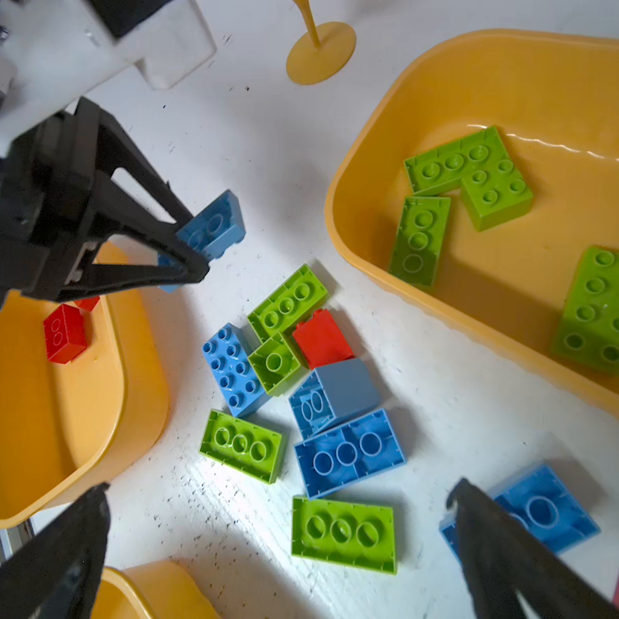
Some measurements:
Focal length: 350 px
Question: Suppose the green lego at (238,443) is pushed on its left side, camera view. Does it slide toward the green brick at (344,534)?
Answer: Yes.

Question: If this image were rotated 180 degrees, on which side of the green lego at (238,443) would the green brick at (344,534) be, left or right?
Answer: Left.

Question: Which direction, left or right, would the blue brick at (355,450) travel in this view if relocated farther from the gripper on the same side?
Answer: Right.

